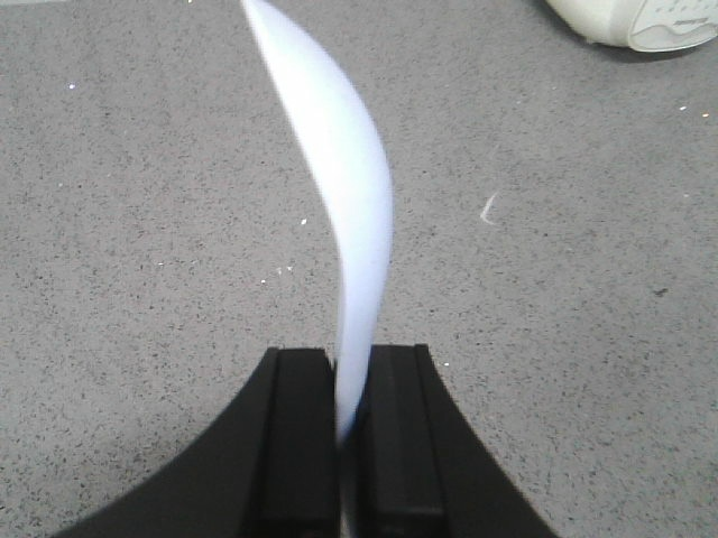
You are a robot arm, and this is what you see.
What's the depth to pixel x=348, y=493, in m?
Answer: It's roughly 0.093 m from the lens.
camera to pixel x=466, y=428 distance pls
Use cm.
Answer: Maybe 8.9 cm.
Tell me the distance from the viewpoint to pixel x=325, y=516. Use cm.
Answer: The depth is 7.4 cm.
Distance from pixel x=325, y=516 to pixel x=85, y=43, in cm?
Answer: Best guess: 56.3 cm.
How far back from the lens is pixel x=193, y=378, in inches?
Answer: Estimated at 14.6 in.
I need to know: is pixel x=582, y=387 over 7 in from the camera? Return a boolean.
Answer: True
